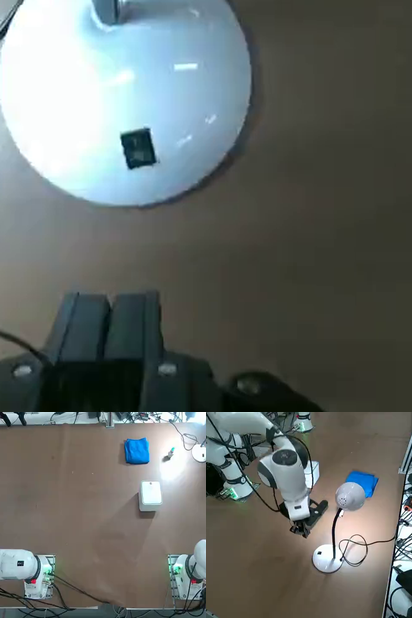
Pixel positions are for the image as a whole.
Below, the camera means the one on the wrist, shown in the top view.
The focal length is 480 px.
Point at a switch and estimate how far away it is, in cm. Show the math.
Position in the image: (136, 148)
Opposite edges: (134, 130), (142, 166)
Apparent size = √((142 - 134)² + (166 - 130)²) = 37 px
Physical size ≈ 2.0 cm
Depth = focal length · physical size / apparent size = 480 · 2.0 / 37 = 25.9 cm
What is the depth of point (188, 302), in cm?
28.4
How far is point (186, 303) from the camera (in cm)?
28.4
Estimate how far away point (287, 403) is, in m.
0.094
